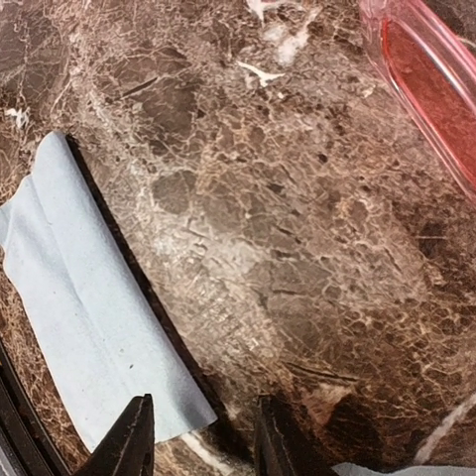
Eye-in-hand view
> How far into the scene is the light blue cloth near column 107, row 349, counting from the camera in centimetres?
12.3 cm
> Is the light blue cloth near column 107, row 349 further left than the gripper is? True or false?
true
